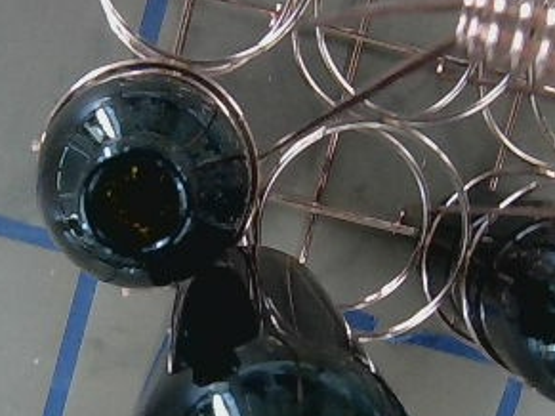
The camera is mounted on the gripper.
Which one's nearer, the surface at (x=187, y=376) or the surface at (x=369, y=86)? surface at (x=187, y=376)
What is the distance between the camera and the surface at (x=374, y=195), in cm? 46.2
Does the camera see the surface at (x=458, y=250) at a greater distance than the surface at (x=309, y=123)? Write 1 for yes and 0 for no. 0
What's the camera depth reading for the surface at (x=245, y=329), in cm? 22.7
distance from camera to the surface at (x=473, y=409), in cm? 48.2
